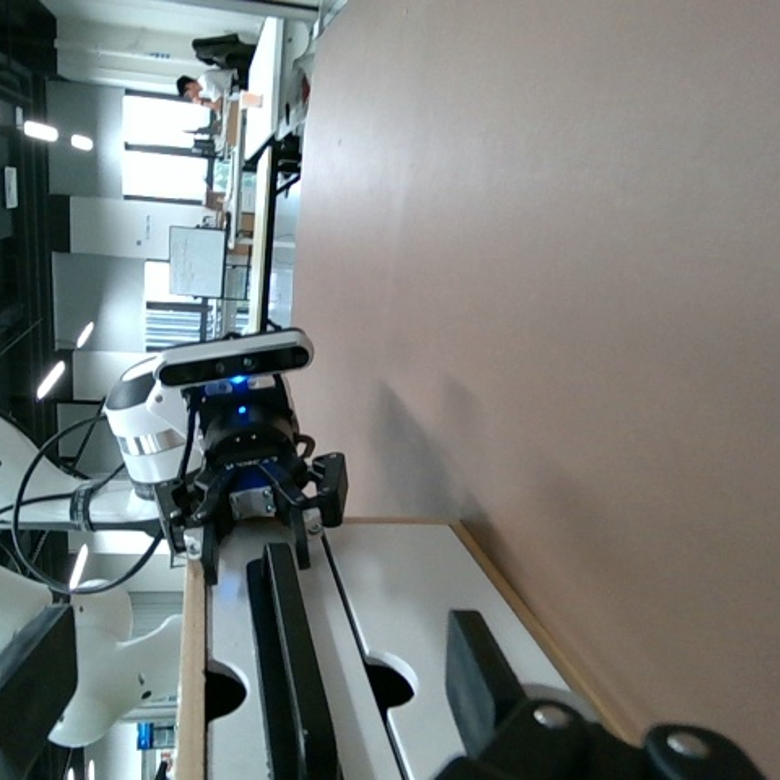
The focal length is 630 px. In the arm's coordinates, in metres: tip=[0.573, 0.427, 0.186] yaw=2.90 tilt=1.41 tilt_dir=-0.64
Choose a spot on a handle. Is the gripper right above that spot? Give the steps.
Handle: pixel (288, 668)
Spot straight below the gripper: right of the image
Offset right in the image ≈ -0.111 m
Offset up in the image ≈ -0.027 m
Image right, in the arm's axes = (cos(yaw), sin(yaw)) = (cos(2.90), sin(2.90)) = (-0.971, 0.239)
Image up, in the arm's axes = (-sin(yaw), cos(yaw)) = (-0.239, -0.971)
Move = offset right × image right + offset up × image up = -0.111 × (-0.971, 0.239) + (-0.027) × (-0.239, -0.971) = (0.114, 0.000) m
Goal = tip + move = (0.573, 0.427) + (0.114, 0.000) = (0.687, 0.427) m
Distance to move = √(0.114² + 0.000²) = 0.114 m
Lined up (within 0.02 m)? 0.114 ≥ 0.02, so no
